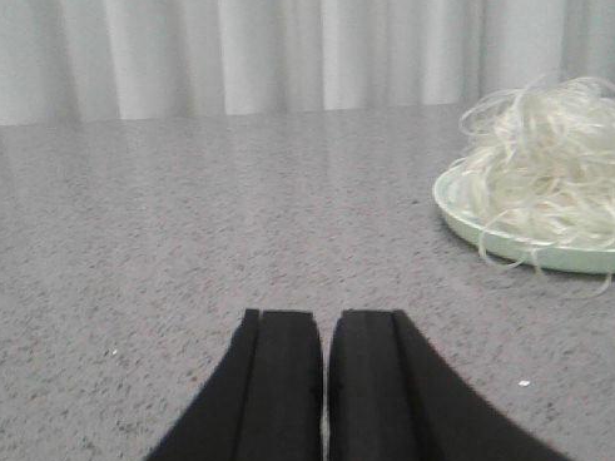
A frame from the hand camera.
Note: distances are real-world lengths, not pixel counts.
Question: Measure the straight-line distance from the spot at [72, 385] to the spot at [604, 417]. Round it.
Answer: Roughly 23 centimetres

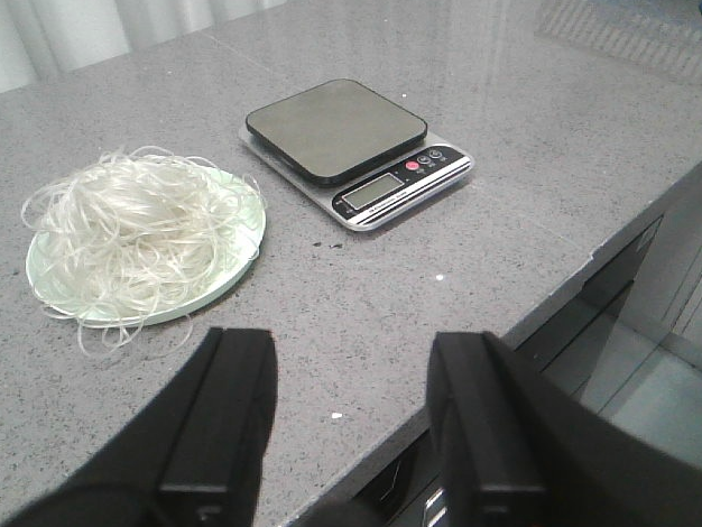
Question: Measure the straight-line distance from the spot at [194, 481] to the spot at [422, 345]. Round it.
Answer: Roughly 31 centimetres

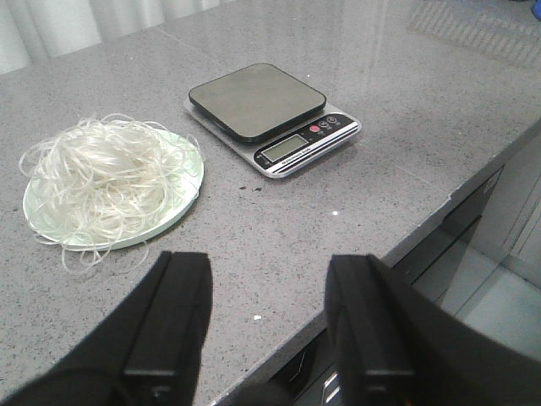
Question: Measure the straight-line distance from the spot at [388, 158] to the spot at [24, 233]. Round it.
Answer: Roughly 40 centimetres

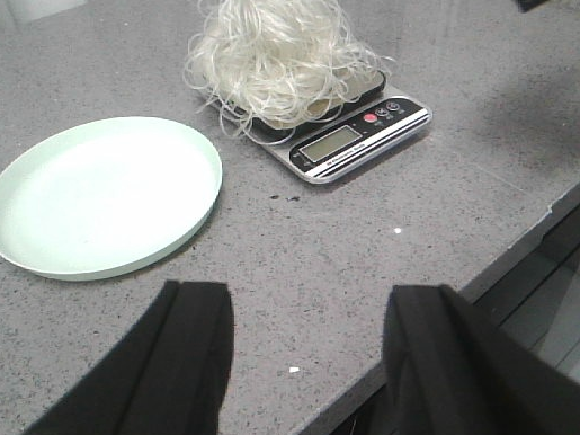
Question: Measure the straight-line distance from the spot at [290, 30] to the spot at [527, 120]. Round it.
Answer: Roughly 24 centimetres

